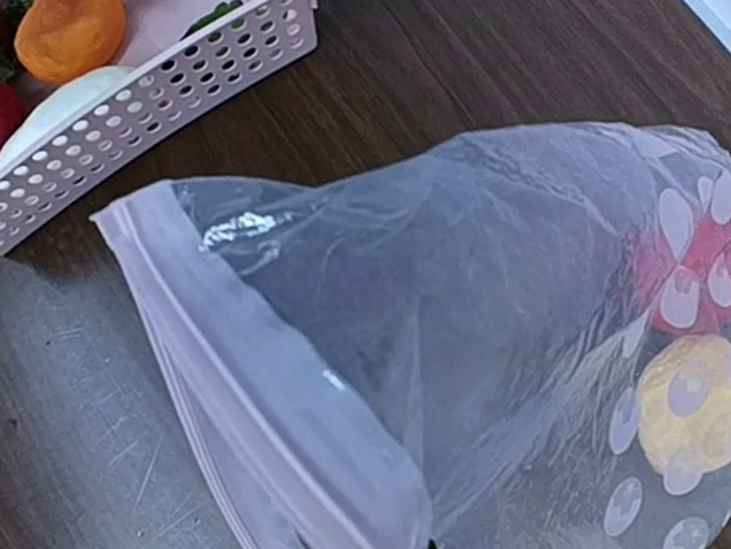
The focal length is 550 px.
what depth is the point at (652, 284) at
Answer in mm. Answer: Roughly 282 millimeters
The point at (176, 167) — depth in mm? Answer: Roughly 334 millimeters
Any idea how far the point at (73, 181) is from the point at (509, 354) in mm? Answer: Roughly 280 millimeters
Estimate the distance from the camera to the point at (39, 50). Answer in mm. Answer: Roughly 297 millimeters
From where this photo was taken, how far away is the point at (71, 465) in mm? Answer: Roughly 301 millimeters
Length of the straight line joining the point at (71, 465) and the point at (39, 50) in mm? Answer: Roughly 268 millimeters
Distance of the point at (73, 181) from the lens in mm? Answer: Roughly 310 millimeters
